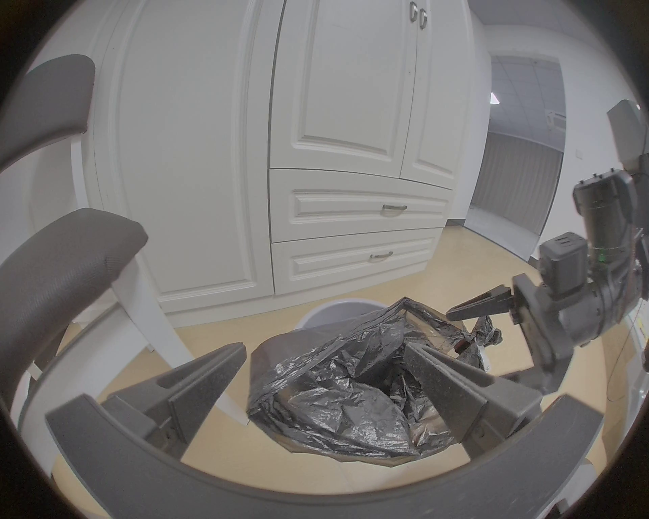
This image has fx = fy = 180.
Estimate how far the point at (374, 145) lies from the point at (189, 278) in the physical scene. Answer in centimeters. I get 60.8 cm.
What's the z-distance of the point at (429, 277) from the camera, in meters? Its depth is about 0.844 m.
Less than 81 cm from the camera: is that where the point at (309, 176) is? yes
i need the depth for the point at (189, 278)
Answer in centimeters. That's 39.0 cm.
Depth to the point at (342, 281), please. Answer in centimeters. 64.2 cm or so.
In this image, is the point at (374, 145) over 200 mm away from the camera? yes
